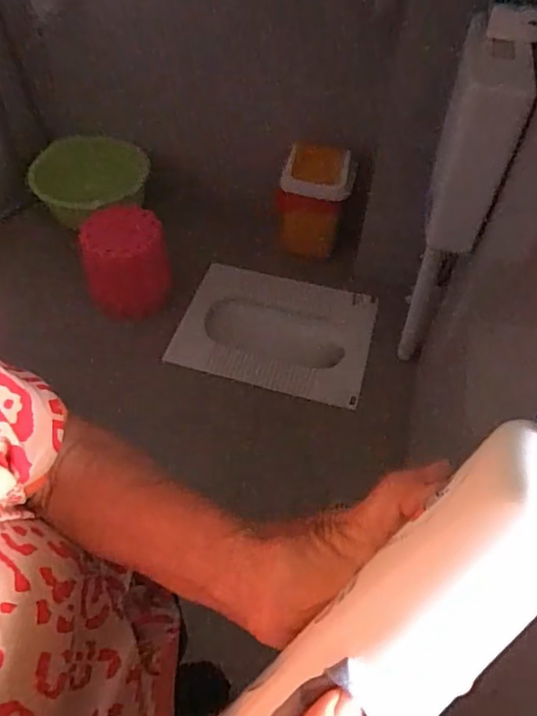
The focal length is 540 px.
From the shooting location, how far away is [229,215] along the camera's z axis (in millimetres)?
1834

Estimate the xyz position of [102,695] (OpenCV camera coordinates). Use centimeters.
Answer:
(-10.6, 21.5, 35.5)

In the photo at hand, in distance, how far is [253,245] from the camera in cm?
186.3

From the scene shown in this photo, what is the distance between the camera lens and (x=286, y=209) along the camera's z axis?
5.770 feet

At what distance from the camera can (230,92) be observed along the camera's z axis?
4.556ft

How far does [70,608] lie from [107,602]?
5.1cm

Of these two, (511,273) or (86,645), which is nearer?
(86,645)

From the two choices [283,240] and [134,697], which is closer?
[134,697]

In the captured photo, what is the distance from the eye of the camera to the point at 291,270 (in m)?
1.84

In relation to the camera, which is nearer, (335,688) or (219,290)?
(335,688)

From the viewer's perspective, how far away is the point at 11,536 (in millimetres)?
300

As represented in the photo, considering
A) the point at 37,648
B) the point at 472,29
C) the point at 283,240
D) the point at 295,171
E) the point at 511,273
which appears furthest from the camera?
the point at 283,240

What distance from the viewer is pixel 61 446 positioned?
1.089 ft

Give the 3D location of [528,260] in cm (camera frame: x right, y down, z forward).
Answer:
(59.3, -22.6, 120.5)

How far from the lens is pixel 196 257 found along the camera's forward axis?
1.90 meters

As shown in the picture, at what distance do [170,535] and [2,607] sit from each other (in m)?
0.09

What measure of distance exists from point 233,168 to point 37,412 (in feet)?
5.06

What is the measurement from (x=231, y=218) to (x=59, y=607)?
1653 millimetres

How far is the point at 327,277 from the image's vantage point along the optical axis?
5.899 feet

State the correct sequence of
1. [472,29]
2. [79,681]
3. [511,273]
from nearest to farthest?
1. [79,681]
2. [472,29]
3. [511,273]

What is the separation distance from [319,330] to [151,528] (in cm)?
143.6

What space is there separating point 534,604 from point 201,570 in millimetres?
152

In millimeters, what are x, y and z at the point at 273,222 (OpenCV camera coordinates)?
(17, -464, 1799)
